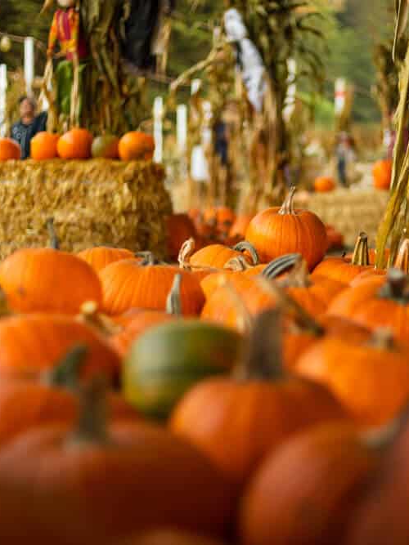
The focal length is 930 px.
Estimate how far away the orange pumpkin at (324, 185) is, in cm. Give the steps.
Opposite edges: (312, 184), (335, 184)
Actual span ~ 28.8 cm
Apparent span = 335 - 312 = 23 px
Depth = focal length * actual span / apparent span = 930 * 28.8 / 23 = 1164.5 cm
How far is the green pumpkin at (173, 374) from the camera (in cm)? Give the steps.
Opposite edges: (127, 403), (232, 328)
Actual span ~ 14.8 cm
Apparent span = sqrt((232 - 127)**2 + (403 - 328)**2) = 129 px
Depth = focal length * actual span / apparent span = 930 * 14.8 / 129 = 106.7 cm
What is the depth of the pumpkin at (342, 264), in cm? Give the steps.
Opposite edges: (313, 273), (366, 234)
Actual span ~ 21.0 cm
Apparent span = sqrt((366 - 313)**2 + (273 - 234)**2) = 66 px
Depth = focal length * actual span / apparent span = 930 * 21.0 / 66 = 295.9 cm
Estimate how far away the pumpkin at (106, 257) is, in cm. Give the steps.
Opposite edges: (76, 254), (135, 256)
Actual span ~ 18.1 cm
Apparent span = sqrt((135 - 76)**2 + (256 - 254)**2) = 59 px
Depth = focal length * actual span / apparent span = 930 * 18.1 / 59 = 285.3 cm
